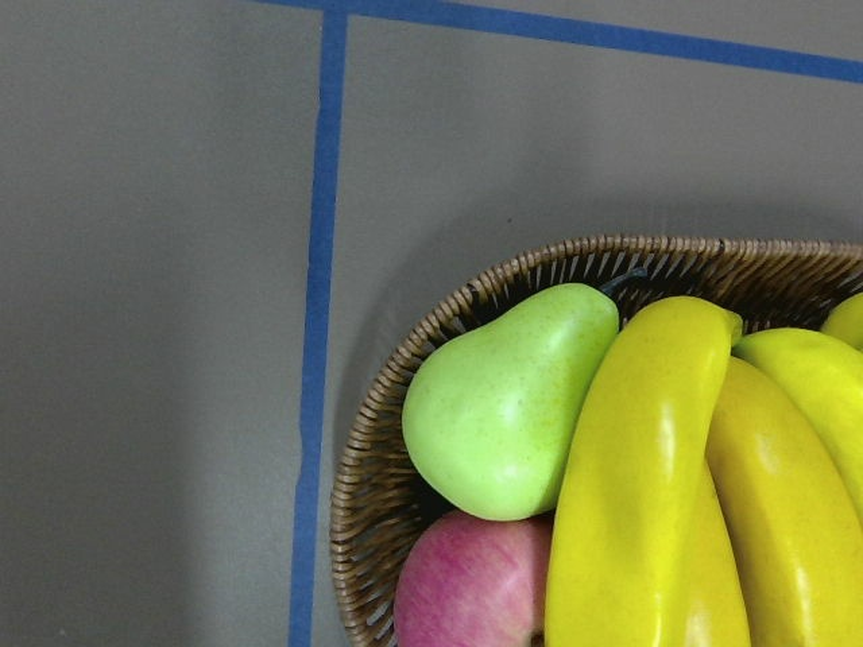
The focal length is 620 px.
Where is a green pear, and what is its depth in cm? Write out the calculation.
Location: (492, 401)
Opposite edges: (459, 507), (537, 292)
Apparent size = √((537 − 459)² + (507 − 292)²) = 229 px
True size ≈ 8.0 cm
Depth = focal length × true size / apparent size = 620 × 8.0 / 229 = 21.7 cm
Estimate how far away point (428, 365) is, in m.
0.225
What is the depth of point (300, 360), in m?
0.269
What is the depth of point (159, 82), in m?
0.247
